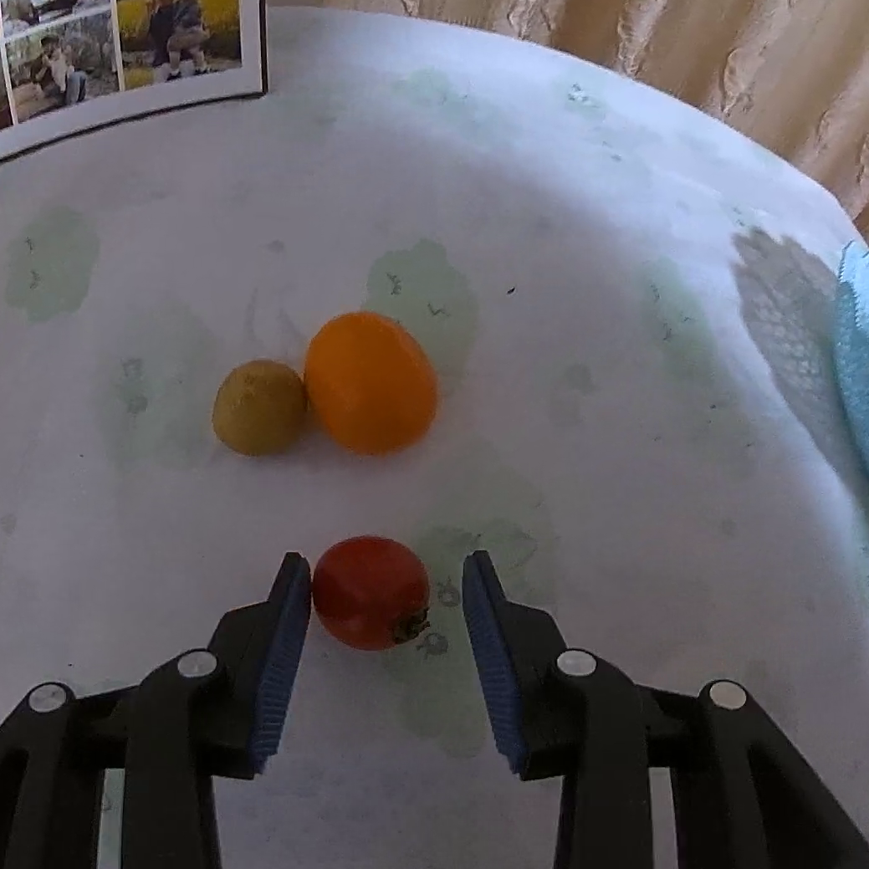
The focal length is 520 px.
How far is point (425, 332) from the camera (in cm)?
17.8
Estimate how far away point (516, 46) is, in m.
0.286
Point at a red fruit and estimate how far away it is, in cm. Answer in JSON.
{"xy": [371, 592], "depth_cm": 11.5}
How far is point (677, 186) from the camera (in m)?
0.266
